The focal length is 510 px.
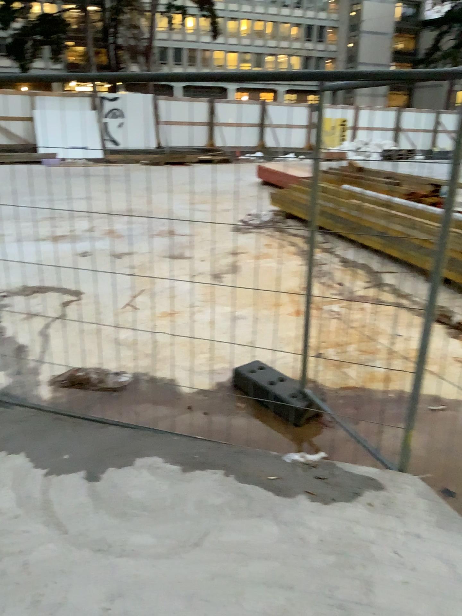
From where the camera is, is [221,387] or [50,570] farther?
[221,387]

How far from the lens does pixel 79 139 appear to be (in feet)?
7.93

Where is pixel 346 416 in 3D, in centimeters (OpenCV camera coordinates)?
(74, 73, 322)

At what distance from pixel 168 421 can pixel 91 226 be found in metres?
1.24

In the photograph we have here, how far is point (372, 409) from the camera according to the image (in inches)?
130

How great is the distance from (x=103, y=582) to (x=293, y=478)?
3.02 feet

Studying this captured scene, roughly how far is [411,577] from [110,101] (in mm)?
2278

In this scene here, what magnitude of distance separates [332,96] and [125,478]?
214 centimetres

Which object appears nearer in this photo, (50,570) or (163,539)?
(50,570)

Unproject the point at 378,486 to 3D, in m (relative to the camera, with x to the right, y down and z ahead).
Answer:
(0.65, 0.82, 2.26)

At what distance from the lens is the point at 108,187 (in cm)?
250

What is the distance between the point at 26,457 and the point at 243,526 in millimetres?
1148

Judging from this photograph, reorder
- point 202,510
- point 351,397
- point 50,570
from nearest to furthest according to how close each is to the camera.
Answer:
point 50,570 < point 202,510 < point 351,397

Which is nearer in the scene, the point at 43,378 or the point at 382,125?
the point at 382,125

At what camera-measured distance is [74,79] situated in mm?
2320

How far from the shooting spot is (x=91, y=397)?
3277 mm

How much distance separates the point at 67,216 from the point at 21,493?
1.31m

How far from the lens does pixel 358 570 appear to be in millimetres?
1813

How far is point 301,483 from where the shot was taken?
7.49 ft

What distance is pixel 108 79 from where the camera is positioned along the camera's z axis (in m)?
2.30

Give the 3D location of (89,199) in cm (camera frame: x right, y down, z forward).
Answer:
(-70, -50, 252)

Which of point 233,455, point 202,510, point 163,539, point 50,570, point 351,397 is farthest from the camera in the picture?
point 351,397

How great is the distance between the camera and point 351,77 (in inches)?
87.2
